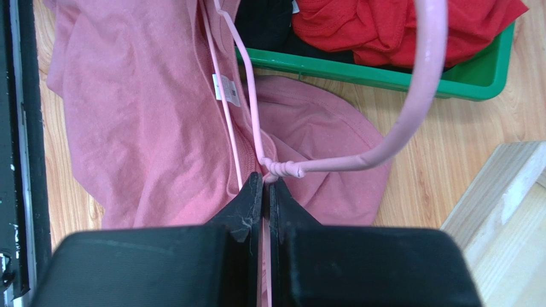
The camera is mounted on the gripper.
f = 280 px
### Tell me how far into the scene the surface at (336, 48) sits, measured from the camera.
In this image, the depth of the surface at (336, 48) is roughly 286 millimetres.

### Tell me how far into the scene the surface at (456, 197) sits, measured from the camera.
In this image, the depth of the surface at (456, 197) is roughly 305 millimetres.

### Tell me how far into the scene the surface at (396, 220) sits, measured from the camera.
In this image, the depth of the surface at (396, 220) is roughly 307 millimetres.

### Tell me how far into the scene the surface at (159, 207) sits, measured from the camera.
In this image, the depth of the surface at (159, 207) is roughly 282 millimetres.

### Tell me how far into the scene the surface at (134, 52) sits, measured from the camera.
In this image, the depth of the surface at (134, 52) is roughly 263 millimetres.

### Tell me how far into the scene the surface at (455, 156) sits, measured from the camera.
In this image, the depth of the surface at (455, 156) is roughly 307 millimetres.

